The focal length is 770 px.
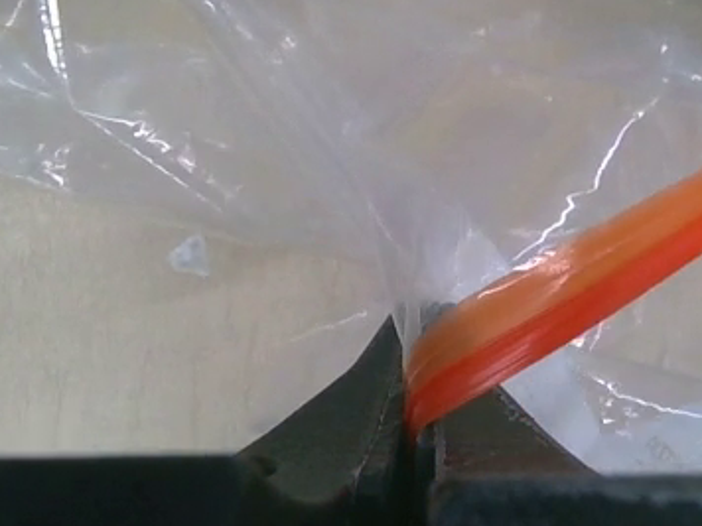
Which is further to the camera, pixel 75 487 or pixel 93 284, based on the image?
pixel 93 284

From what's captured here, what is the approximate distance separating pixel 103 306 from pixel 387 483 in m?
0.26

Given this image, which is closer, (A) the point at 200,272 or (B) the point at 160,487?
(B) the point at 160,487

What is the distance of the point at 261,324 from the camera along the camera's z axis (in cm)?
32.7

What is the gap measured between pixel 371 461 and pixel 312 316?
0.25m

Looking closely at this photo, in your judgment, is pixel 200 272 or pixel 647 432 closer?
pixel 200 272

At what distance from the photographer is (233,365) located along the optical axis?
0.33 m

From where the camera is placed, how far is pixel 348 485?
0.07 m

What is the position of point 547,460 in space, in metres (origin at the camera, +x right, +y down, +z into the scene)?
(0.020, 0.020, 0.078)

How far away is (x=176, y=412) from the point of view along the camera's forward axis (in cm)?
32.6

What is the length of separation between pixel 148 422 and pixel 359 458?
260mm

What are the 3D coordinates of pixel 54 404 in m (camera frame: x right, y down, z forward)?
(-0.111, 0.053, 0.316)

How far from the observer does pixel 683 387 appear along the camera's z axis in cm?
37.1

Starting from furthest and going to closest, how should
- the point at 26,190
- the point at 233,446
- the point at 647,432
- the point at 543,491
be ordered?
the point at 647,432, the point at 233,446, the point at 26,190, the point at 543,491

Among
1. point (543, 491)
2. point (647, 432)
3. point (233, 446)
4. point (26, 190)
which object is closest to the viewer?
point (543, 491)

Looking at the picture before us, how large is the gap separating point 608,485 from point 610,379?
352mm

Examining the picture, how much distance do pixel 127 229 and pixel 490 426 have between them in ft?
0.81

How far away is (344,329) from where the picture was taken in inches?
13.16

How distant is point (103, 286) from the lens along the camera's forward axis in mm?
314

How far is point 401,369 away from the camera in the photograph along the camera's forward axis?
0.11 metres

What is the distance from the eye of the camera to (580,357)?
0.36 metres

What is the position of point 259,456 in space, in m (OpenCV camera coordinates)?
(-0.009, 0.019, 0.081)

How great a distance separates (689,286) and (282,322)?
198 mm
